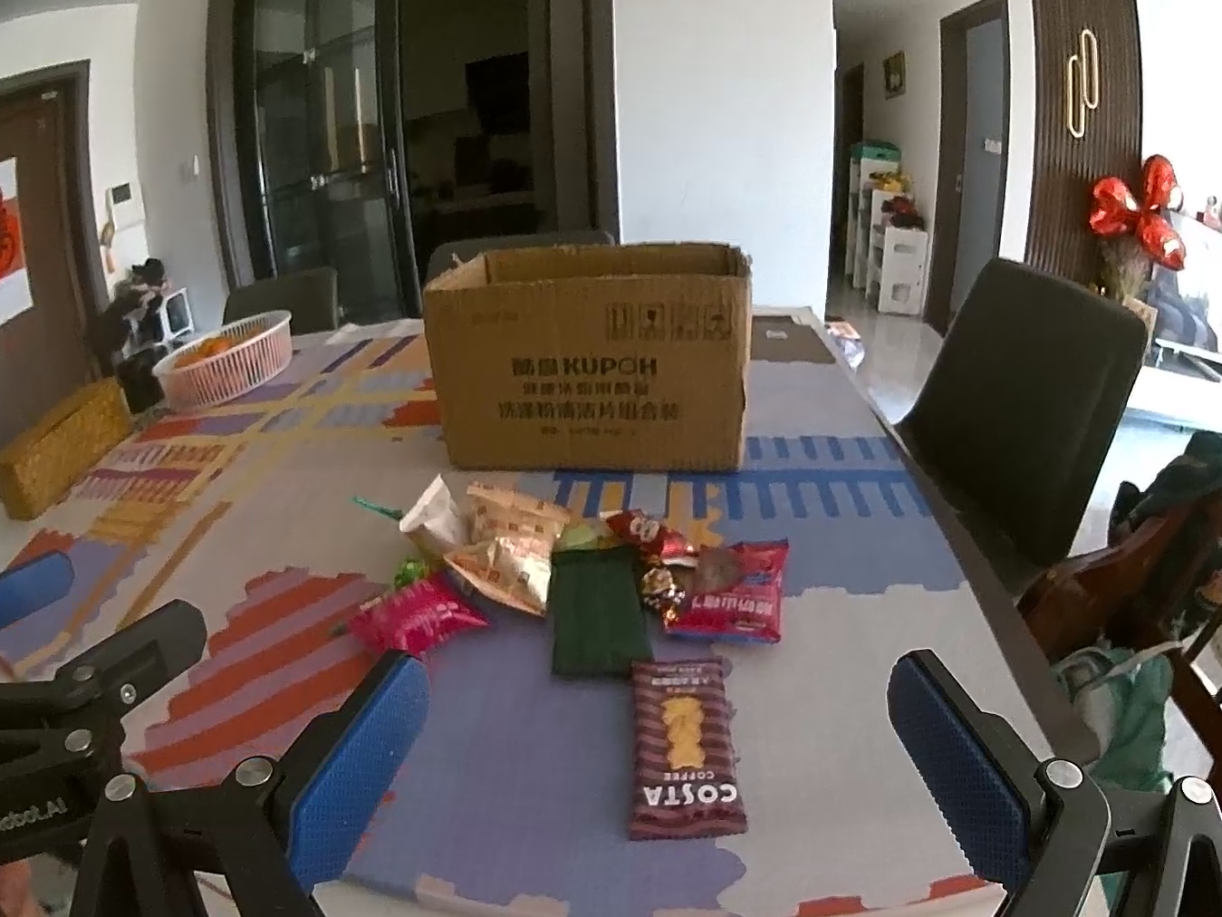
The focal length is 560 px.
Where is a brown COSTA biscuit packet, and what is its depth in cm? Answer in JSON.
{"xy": [688, 796], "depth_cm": 20.2}
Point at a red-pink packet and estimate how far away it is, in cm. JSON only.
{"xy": [412, 621], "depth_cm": 26.2}
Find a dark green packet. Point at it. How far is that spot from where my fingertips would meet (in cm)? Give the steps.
Where the fingertips would meet: at (664, 640), depth ~ 12.9 cm
Dark green packet: at (593, 604), depth ~ 29.7 cm
Ahead = object depth - fingertip depth = 29.7 - 12.9 = 16.8 cm
Right of the fingertips ~ -3.7 cm
Down from the fingertips ~ 2.8 cm
Total distance = sqrt(ahead**2 + right**2 + down**2) = sqrt(16.8**2 + (-3.7)**2 + 2.8**2) = 17.4 cm
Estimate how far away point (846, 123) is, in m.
3.85
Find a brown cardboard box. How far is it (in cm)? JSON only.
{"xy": [562, 354], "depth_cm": 37.3}
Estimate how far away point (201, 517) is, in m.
0.39
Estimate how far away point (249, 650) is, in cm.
26.8
